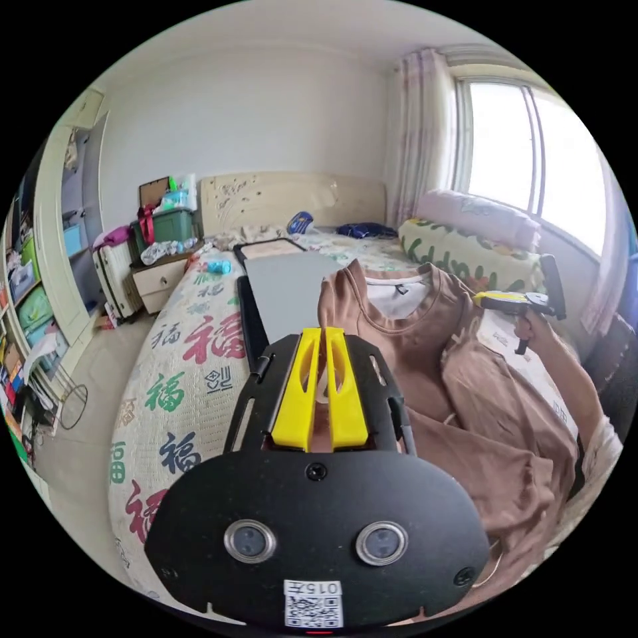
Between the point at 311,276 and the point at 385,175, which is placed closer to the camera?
the point at 311,276

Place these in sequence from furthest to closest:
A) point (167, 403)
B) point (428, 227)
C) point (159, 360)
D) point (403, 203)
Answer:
1. point (403, 203)
2. point (428, 227)
3. point (159, 360)
4. point (167, 403)

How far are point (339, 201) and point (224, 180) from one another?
1.367 m

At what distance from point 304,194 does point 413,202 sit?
1.251 m

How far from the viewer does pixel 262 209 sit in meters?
1.755

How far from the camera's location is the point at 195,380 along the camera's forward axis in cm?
37.7

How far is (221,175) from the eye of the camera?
4.711 feet

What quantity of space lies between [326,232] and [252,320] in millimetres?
1804

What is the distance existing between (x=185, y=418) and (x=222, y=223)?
6.609 ft

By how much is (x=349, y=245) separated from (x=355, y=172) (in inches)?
55.16

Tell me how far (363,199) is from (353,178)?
0.305m

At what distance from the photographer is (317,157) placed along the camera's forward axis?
1.699 meters

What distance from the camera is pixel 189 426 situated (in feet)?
0.927

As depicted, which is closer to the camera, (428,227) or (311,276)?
(311,276)

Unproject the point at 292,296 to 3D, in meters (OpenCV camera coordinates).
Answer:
(-0.106, -0.106, 0.694)

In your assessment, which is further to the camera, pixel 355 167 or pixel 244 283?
pixel 355 167

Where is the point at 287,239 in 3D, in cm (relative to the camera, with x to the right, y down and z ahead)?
(-29.9, -76.1, 155.0)

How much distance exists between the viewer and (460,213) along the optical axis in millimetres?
937

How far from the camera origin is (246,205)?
167.4cm

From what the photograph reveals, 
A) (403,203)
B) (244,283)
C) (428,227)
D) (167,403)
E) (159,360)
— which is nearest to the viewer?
(167,403)

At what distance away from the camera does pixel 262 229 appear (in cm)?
167.0

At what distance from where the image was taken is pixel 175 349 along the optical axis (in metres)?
0.461

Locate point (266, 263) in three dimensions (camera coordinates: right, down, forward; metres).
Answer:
(-0.322, -0.362, 1.038)
